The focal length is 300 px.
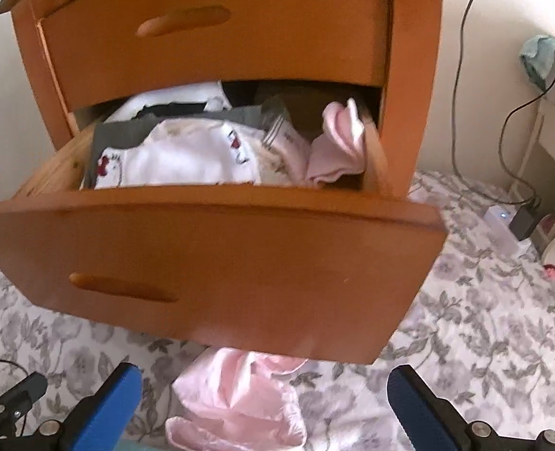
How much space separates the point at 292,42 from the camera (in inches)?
9.46

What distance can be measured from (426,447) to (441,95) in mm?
685

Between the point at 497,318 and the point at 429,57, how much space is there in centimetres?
38.1

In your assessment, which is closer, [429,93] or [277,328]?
[277,328]

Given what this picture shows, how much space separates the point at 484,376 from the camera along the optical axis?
289mm

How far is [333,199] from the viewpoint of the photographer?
0.404ft

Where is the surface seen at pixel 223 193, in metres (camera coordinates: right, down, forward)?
(-0.024, -0.014, 0.129)

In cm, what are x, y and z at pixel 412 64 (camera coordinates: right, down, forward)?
(12.4, -15.5, 22.6)

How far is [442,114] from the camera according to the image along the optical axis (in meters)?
0.574

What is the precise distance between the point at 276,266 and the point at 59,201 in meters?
0.134

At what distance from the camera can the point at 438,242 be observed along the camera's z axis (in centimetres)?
11.5

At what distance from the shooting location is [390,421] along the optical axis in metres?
0.263

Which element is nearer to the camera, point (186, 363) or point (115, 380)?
point (115, 380)

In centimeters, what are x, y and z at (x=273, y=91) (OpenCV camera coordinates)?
(-0.4, -18.5, 37.6)

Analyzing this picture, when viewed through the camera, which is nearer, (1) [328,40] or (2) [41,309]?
(1) [328,40]

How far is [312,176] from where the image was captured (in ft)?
0.909

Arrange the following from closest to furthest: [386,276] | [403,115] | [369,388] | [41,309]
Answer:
[386,276] < [403,115] < [369,388] < [41,309]

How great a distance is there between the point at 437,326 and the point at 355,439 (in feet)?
0.641

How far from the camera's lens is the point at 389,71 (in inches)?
9.30

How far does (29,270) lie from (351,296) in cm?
26.8

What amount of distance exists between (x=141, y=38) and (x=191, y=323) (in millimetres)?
290

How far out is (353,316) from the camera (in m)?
0.164

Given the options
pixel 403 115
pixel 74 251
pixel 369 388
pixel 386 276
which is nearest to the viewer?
pixel 386 276
